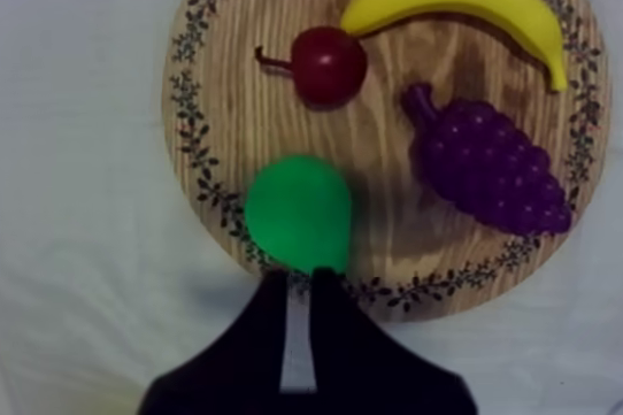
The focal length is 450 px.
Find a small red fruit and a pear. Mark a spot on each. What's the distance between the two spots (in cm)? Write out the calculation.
Small red fruit: at (328, 67), depth ≈ 25.3 cm
Pear: at (299, 213), depth ≈ 26.4 cm
Gap in the image plane ≈ 8.8 cm
Depth gap = 26.4 - 25.3 = 1.1 cm
Total distance = √(gap in the image plane² + depth gap²) = √(8.8² + 1.1²) = 8.9 cm
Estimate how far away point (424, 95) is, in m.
0.261
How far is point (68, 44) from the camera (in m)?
0.327
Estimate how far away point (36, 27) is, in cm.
32.9
